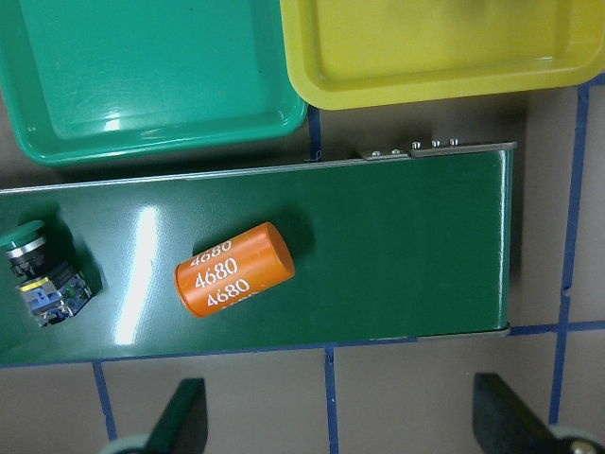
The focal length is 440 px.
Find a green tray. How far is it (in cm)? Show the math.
Position in the image: (398, 241)
Edge pixels: (250, 171), (263, 347)
Span in pixels = √((263 - 250)² + (347 - 171)²) = 176 px
Physical span ≈ 15.1 cm
Depth = focal length · physical span / span in pixels = 440 · 15.1 / 176 = 37.8 cm
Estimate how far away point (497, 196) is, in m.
0.338
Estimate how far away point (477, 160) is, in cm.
33.0
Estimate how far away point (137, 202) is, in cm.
34.4
